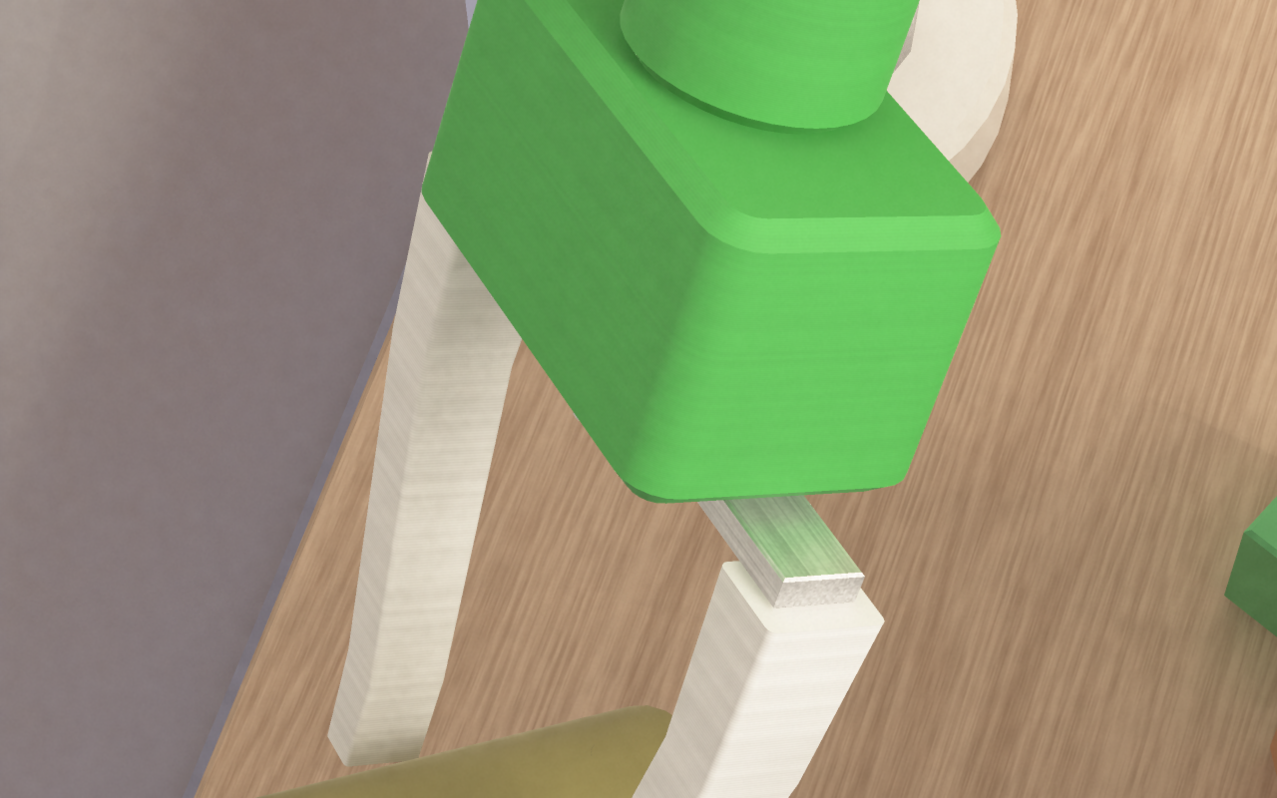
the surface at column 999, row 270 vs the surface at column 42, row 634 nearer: the surface at column 999, row 270
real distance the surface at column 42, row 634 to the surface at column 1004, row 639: 47.4 centimeters
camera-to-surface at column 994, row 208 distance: 106.1 centimeters
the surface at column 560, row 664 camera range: 100.6 centimeters
